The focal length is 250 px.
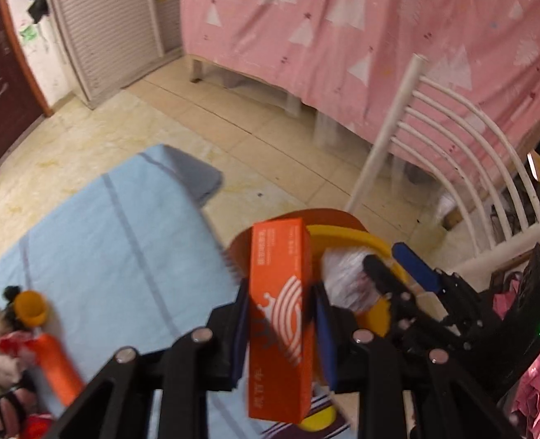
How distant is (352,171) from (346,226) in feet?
2.396

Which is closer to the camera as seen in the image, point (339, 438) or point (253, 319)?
point (253, 319)

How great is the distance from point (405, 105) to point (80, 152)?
5.962 ft

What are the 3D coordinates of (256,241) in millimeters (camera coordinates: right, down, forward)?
(-6, 9, 109)

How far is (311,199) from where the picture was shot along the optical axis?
1.182 m

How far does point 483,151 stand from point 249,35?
50.23 inches

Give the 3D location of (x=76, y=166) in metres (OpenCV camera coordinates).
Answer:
(-1.255, -0.352, 1.270)

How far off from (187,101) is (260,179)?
2.846 feet

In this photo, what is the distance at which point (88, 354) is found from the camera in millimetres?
174

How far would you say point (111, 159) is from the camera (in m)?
1.290

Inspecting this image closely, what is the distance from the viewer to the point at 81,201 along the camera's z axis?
0.256 m

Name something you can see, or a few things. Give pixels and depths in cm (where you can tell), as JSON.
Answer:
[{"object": "pink bed cover", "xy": [360, 31], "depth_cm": 80.3}, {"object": "wrapper", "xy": [343, 286]}, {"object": "plush toy", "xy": [2, 352]}, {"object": "orange bottle", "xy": [57, 365]}, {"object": "yellow bin", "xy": [343, 233], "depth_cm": 37.3}, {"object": "upright orange carton", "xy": [279, 319], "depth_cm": 9.4}]

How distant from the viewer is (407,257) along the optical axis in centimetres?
20.3

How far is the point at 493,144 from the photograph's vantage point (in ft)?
2.301

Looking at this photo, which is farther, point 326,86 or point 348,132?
point 348,132

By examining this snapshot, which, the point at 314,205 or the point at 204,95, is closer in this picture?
the point at 314,205

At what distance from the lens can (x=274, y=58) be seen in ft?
3.686

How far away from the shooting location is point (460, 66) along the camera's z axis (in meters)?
0.692
